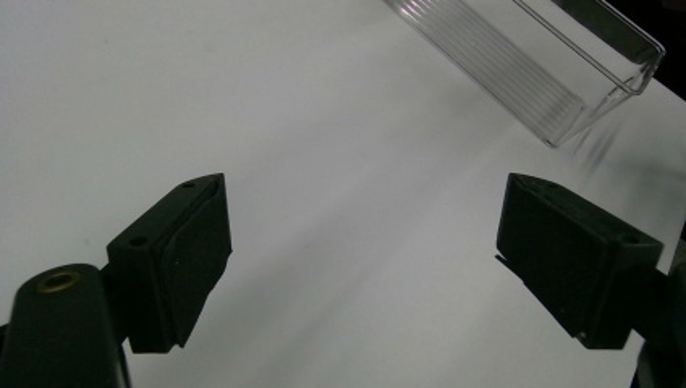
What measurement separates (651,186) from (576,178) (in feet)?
0.304

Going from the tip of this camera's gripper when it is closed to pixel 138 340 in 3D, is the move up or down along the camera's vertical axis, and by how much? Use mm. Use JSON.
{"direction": "down", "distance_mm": 23}

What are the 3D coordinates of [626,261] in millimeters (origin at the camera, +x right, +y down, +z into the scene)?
(50, 12, 60)

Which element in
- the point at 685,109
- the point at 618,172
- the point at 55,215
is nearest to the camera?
the point at 55,215

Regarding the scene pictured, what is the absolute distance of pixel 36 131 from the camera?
187 millimetres

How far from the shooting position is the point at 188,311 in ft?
0.246

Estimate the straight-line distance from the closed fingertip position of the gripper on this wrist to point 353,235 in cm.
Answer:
10.2

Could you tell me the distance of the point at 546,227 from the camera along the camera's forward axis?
74mm

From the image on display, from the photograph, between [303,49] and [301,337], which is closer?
[301,337]

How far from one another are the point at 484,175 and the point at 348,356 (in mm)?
170

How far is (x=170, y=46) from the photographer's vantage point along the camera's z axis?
0.788 feet

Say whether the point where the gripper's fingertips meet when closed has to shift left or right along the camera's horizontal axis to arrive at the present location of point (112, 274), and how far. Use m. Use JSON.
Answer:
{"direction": "left", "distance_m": 0.055}

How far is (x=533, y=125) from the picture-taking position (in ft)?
1.023

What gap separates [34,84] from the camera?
0.199 m

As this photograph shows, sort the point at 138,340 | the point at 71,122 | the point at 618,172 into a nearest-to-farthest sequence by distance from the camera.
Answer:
the point at 138,340 → the point at 71,122 → the point at 618,172

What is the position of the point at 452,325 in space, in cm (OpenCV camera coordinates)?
(6.5, 7.7, 20.4)

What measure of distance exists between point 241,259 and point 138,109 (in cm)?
11.3

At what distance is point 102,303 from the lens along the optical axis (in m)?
0.060

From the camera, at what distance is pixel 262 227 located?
19.8cm

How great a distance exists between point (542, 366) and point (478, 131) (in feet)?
0.573

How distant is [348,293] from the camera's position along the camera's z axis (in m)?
0.195

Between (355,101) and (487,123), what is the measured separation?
119mm

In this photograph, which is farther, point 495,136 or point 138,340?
point 495,136

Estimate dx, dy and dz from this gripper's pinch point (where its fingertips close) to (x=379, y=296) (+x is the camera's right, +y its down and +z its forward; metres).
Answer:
(0.011, 0.052, 0.087)

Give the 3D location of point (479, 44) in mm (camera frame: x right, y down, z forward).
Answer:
(138, -149, 348)

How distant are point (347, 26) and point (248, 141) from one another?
0.154 meters

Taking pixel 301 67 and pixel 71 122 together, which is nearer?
pixel 71 122
